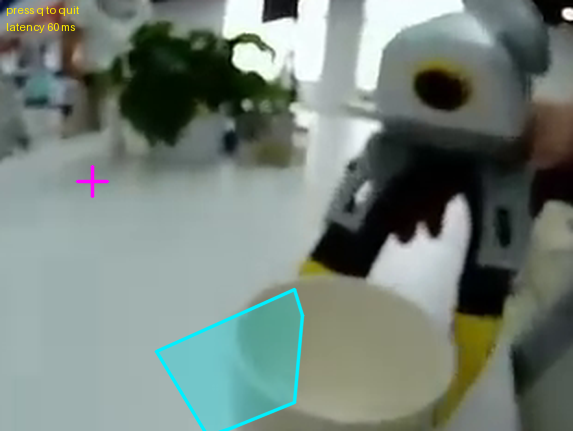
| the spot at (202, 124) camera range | 75 cm |
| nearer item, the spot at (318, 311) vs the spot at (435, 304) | The spot at (318, 311) |
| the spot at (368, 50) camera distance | 492 cm |
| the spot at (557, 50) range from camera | 382 cm |
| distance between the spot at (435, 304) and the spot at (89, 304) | 32 cm |
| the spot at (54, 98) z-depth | 392 cm |
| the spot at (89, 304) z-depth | 31 cm |
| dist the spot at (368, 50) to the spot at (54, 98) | 395 cm |
